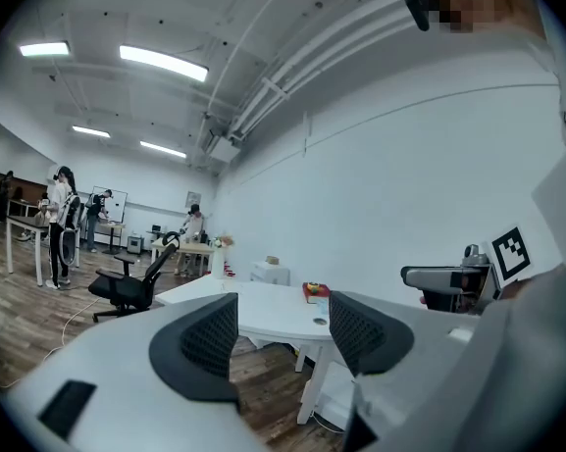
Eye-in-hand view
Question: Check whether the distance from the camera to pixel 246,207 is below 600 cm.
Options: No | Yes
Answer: Yes

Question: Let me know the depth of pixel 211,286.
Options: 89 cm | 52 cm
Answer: 89 cm

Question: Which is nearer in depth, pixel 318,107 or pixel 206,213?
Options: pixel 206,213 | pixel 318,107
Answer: pixel 318,107

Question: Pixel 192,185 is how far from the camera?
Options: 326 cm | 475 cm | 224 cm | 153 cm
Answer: 475 cm

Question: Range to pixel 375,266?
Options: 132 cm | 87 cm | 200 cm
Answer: 87 cm

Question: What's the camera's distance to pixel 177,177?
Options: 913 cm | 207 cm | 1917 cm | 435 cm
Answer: 435 cm

